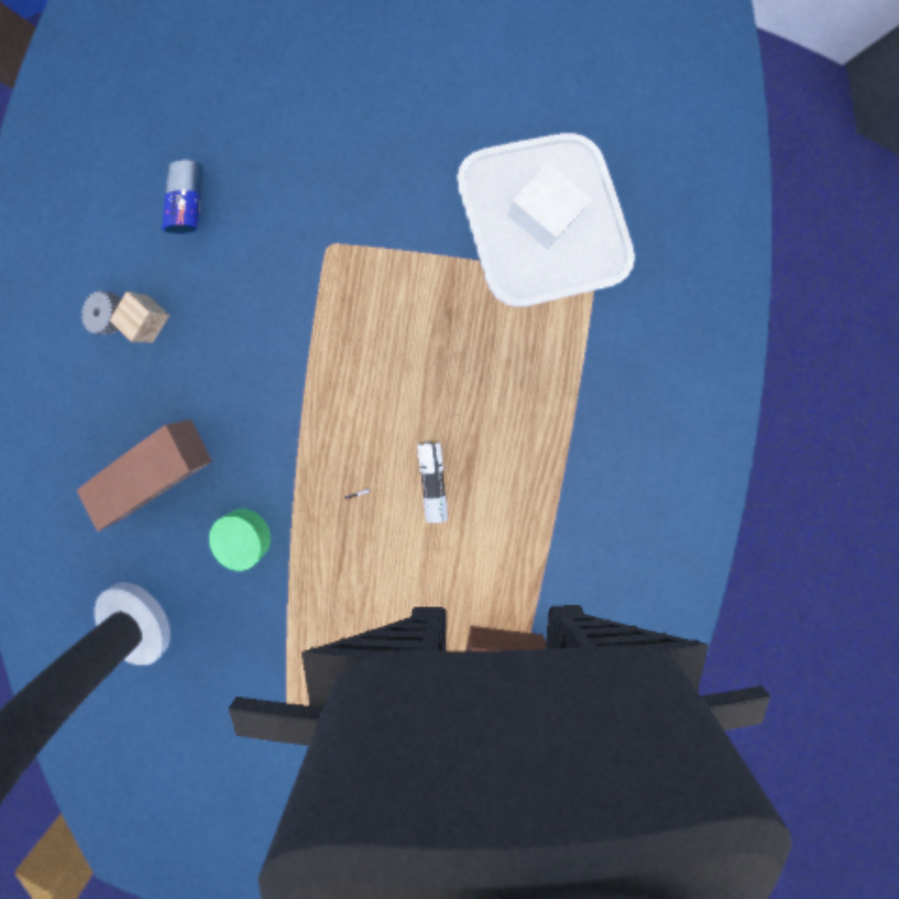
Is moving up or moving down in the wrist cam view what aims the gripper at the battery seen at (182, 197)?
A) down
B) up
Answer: B
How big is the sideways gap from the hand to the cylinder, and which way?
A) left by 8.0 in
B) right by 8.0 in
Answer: A
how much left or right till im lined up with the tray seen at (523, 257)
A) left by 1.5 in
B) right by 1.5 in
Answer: B
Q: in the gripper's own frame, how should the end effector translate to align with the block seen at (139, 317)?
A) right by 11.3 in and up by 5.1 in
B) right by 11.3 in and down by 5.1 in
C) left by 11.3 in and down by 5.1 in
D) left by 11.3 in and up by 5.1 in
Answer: D
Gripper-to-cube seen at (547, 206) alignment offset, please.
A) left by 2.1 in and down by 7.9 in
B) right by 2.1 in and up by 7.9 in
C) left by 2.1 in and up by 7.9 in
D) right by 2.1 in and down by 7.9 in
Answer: B
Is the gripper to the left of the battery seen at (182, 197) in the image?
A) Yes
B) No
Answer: B
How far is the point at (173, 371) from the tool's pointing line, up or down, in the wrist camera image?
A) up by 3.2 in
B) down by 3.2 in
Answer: A
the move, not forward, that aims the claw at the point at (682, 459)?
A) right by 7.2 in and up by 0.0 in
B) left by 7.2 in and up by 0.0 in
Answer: A
